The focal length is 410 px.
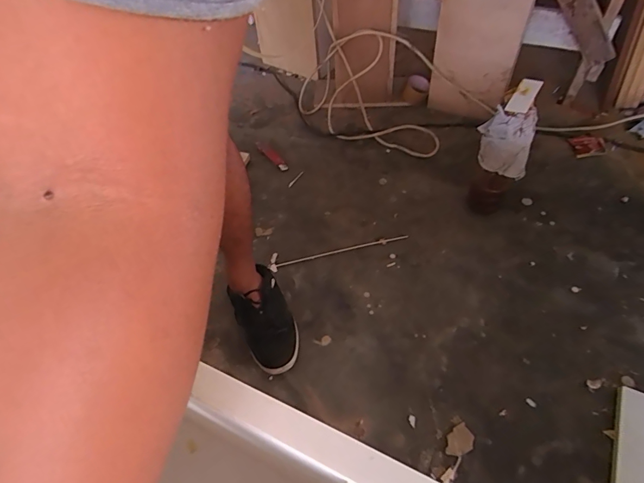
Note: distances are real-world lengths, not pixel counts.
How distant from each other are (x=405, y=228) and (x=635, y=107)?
821 mm

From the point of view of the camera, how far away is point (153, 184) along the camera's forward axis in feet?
0.40

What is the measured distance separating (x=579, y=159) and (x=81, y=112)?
52.91 inches

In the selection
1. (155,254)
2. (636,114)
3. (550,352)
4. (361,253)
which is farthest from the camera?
(636,114)

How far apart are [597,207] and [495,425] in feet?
2.08

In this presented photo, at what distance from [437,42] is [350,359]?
877 mm

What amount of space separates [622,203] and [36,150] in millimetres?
1266

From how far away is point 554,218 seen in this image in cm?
102.6

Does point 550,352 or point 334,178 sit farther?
point 334,178

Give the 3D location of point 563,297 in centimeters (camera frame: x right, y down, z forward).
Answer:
(53.8, 12.4, 90.2)

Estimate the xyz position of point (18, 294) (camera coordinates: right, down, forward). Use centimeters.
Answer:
(-9.4, 1.6, 12.5)

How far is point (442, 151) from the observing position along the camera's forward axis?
4.052 feet

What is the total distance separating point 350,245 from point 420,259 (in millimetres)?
172

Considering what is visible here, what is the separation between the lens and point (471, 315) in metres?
0.89

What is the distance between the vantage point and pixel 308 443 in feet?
0.74

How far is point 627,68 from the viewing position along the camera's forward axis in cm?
110.9

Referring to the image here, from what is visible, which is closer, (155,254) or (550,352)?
(155,254)

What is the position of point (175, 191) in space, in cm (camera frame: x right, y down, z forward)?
(-4.6, -1.6, 12.7)

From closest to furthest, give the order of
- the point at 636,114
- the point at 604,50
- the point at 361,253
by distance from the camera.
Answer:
the point at 361,253 → the point at 604,50 → the point at 636,114

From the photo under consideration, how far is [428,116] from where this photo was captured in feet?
4.40

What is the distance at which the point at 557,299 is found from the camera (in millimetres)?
899

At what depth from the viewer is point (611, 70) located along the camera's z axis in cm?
117.0

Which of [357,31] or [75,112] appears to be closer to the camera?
[75,112]
